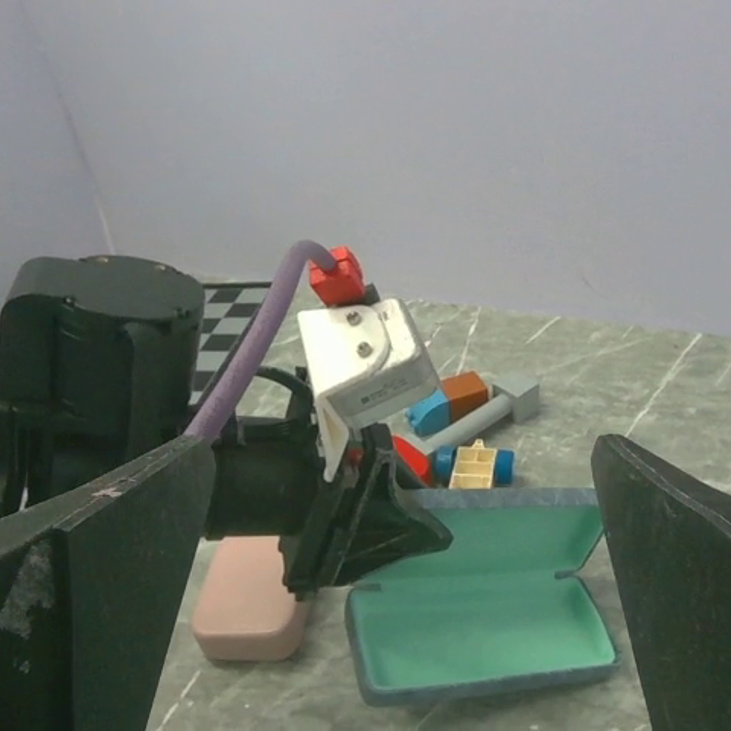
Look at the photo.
> How much does the wrist need to advance for the fingertips to be even with the case (cm)?
6
> Please say if the case is on the left or right of the tool.
right
